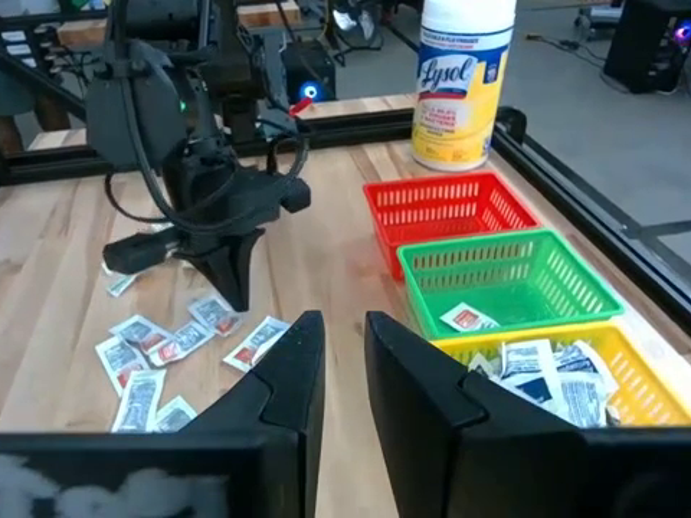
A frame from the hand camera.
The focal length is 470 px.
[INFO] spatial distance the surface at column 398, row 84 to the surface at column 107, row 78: 316.7 centimetres
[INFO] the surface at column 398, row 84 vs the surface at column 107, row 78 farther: The surface at column 398, row 84
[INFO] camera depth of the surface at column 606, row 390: 31.8 centimetres
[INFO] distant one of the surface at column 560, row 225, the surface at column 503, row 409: The surface at column 560, row 225
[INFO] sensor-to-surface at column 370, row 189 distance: 51.6 centimetres
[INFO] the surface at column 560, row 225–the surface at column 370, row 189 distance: 22.7 centimetres
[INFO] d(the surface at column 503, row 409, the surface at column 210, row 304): 42.2 centimetres
